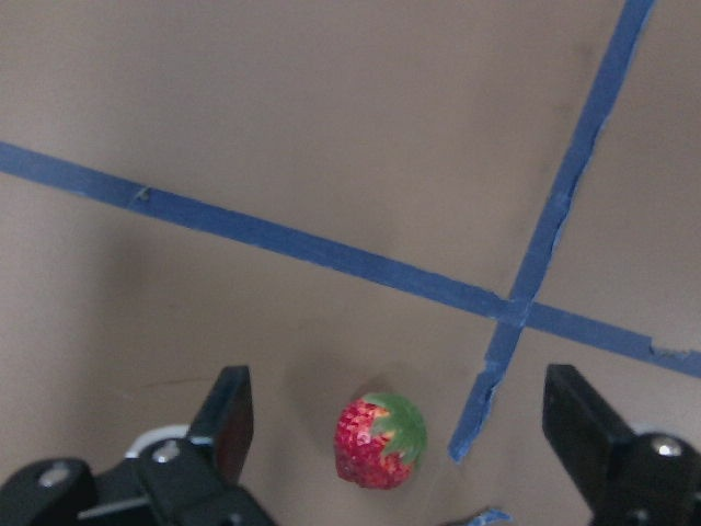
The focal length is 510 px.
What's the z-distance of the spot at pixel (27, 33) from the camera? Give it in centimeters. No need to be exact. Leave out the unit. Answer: 16
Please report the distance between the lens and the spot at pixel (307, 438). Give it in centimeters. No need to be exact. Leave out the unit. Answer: 19
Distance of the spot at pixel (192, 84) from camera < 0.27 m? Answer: Yes.
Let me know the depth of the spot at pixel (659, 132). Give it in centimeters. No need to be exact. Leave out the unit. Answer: 17
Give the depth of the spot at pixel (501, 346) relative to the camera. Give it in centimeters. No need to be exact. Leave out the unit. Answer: 19
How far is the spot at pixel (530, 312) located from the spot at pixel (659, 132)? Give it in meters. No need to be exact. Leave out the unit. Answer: 0.08
